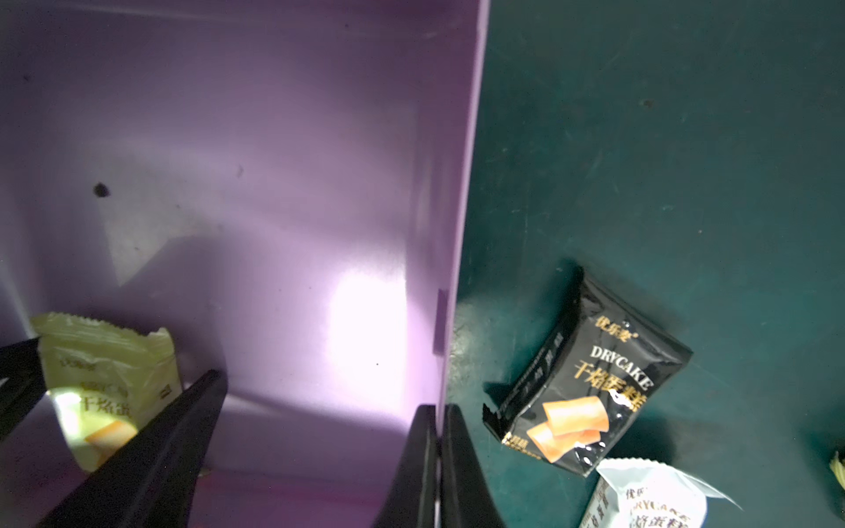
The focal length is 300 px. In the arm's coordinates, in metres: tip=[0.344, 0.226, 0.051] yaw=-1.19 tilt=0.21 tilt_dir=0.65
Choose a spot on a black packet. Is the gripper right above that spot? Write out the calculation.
Black packet: pixel (589, 379)
Where the gripper would land: (433, 356)
Gap right in the image ≈ 0.061 m
Gap up in the image ≈ 0.002 m
Image right, in the arm's axes = (cos(yaw), sin(yaw)) = (cos(-1.19), sin(-1.19)) = (0.372, -0.928)
Image up, in the arm's axes = (-sin(yaw), cos(yaw)) = (0.928, 0.372)
Move = gap right · image right + gap up · image up = 0.061 · (0.372, -0.928) + 0.002 · (0.928, 0.372) = (0.025, -0.056) m
Target = tip + move = (0.344, 0.226) + (0.025, -0.056) = (0.369, 0.170) m
Length of the move = √(0.025² + (-0.056)²) = 0.061 m
Lined up (within 0.02 m)? 0.061 ≥ 0.02, so no
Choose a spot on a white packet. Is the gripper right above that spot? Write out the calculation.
White packet: pixel (641, 498)
Where the gripper would land: (433, 356)
Gap right in the image ≈ 0.093 m
Gap up in the image ≈ -0.056 m
Image right, in the arm's axes = (cos(yaw), sin(yaw)) = (cos(-1.19), sin(-1.19)) = (0.372, -0.928)
Image up, in the arm's axes = (-sin(yaw), cos(yaw)) = (0.928, 0.372)
Move = gap right · image right + gap up · image up = 0.093 · (0.372, -0.928) + (-0.056) · (0.928, 0.372) = (-0.017, -0.107) m
Target = tip + move = (0.344, 0.226) + (-0.017, -0.107) = (0.327, 0.119) m
Length of the move = √((-0.017)² + (-0.107)²) = 0.108 m
Lined up (within 0.02 m)? 0.108 ≥ 0.02, so no
